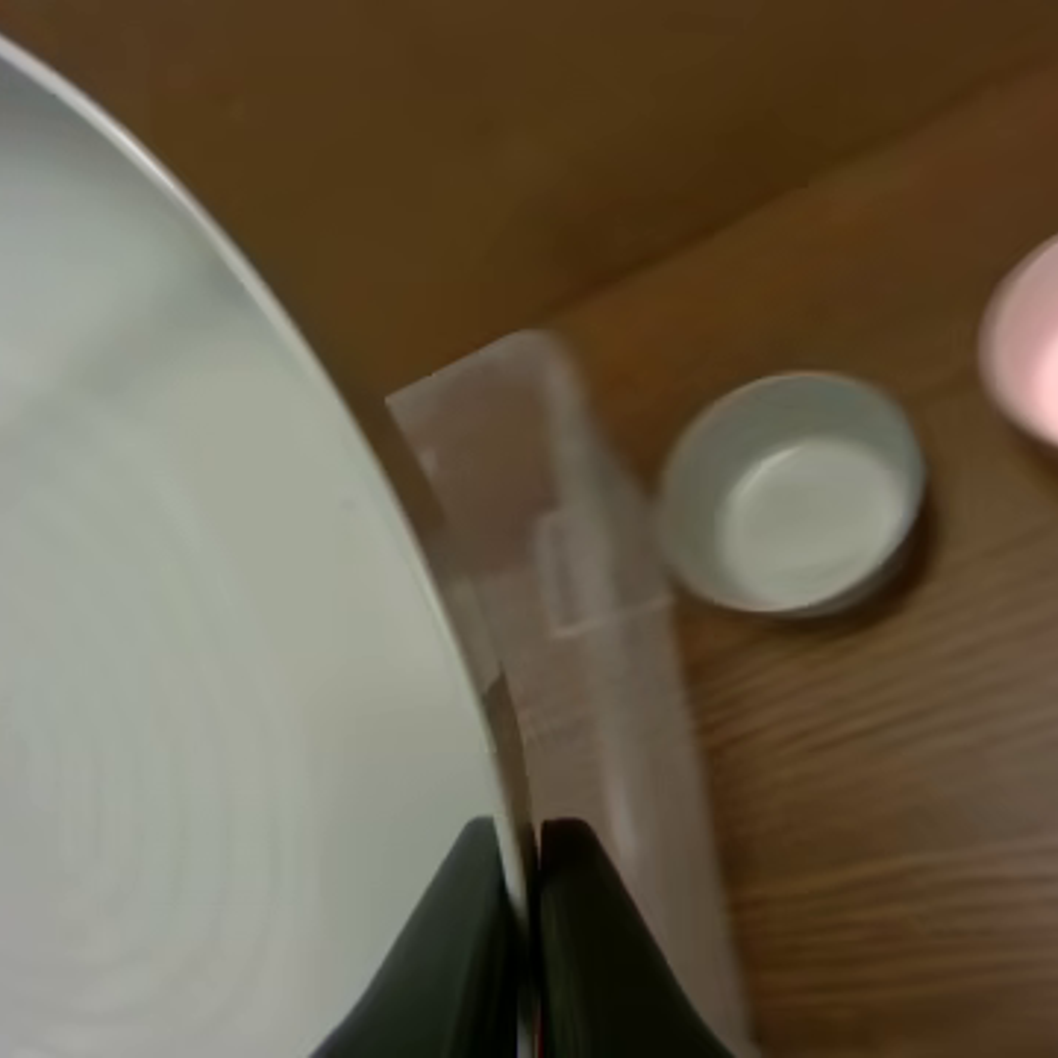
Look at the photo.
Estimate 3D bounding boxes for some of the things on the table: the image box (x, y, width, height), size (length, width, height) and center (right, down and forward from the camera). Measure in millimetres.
- gray bowl: [658, 373, 268, 244]; [115, 113, 38]; [128, -14, 465] mm

